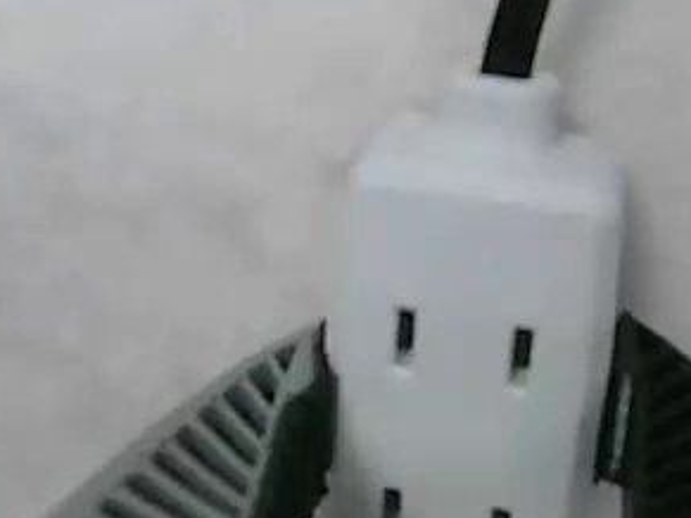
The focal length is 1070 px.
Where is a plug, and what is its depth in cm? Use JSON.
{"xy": [480, 276], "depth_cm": 10.6}
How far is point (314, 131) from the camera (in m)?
0.128
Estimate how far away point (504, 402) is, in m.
0.109
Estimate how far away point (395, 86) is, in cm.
12.5
